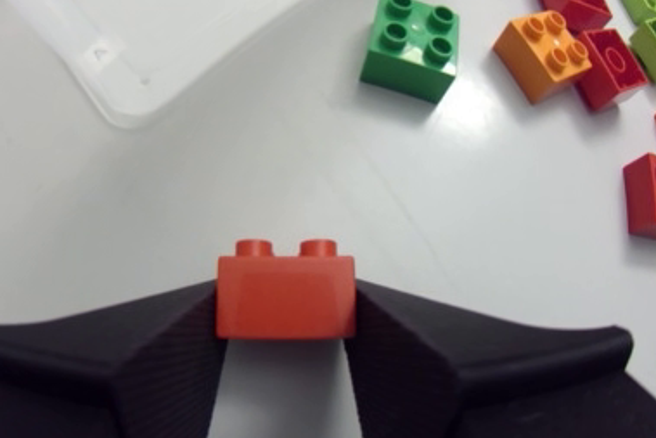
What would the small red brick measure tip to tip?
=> It's 1.2 inches long.
